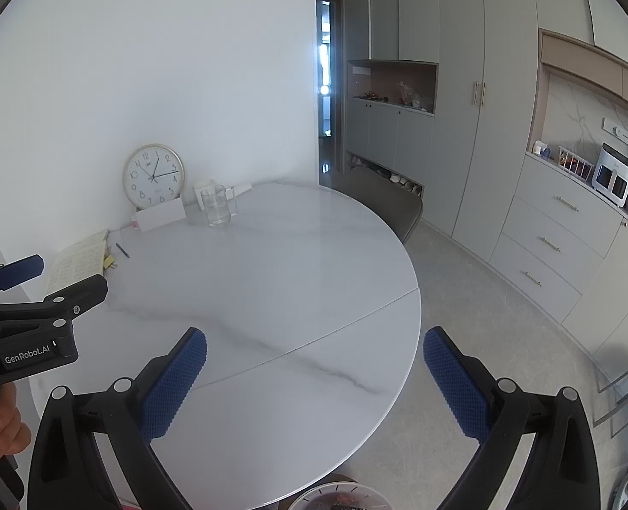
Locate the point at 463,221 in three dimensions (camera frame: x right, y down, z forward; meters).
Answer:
(1.165, -0.264, 1.808)

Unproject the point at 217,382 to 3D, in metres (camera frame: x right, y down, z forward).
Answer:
(-0.176, 0.233, 0.421)

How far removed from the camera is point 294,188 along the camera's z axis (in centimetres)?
103.8

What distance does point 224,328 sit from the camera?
0.520m

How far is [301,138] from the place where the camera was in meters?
1.098

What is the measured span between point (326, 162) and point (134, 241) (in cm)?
285.7

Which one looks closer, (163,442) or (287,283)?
(163,442)

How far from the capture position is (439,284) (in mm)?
1618

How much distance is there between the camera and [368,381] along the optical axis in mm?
423

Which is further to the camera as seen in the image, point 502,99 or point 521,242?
point 521,242

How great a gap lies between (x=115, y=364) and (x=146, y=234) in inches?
21.09

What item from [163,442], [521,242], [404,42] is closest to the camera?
[163,442]

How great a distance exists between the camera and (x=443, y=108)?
1576mm

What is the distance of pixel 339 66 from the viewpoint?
2.369 m

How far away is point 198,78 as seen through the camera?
0.738 metres

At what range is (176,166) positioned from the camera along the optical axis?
2.732 feet

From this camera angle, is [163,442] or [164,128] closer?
[163,442]

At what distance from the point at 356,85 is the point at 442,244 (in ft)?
6.226

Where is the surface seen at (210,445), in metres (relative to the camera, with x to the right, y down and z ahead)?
(-0.170, 0.311, 0.324)

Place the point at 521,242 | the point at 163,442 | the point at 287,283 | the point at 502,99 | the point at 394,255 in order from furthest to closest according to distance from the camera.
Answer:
the point at 521,242 > the point at 502,99 > the point at 394,255 > the point at 287,283 > the point at 163,442

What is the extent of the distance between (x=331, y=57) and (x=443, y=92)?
5.236ft

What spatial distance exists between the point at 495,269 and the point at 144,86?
2318 millimetres

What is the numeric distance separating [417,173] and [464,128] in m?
0.640
